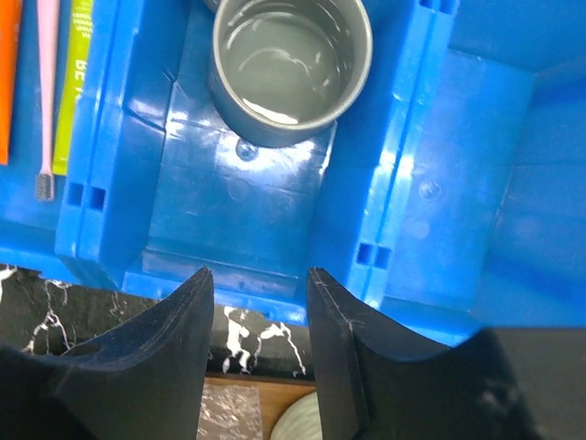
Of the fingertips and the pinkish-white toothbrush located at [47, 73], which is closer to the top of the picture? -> The pinkish-white toothbrush located at [47, 73] is nearer the top of the picture than the fingertips.
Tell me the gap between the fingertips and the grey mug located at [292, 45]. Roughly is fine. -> approx 209 mm
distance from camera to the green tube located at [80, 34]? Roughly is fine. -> It's roughly 263 mm from the lens.
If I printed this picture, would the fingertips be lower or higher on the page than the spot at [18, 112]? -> The fingertips are lower in the picture.
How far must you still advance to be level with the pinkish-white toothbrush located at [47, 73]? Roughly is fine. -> Approx. 184 mm.
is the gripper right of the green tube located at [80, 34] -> Yes
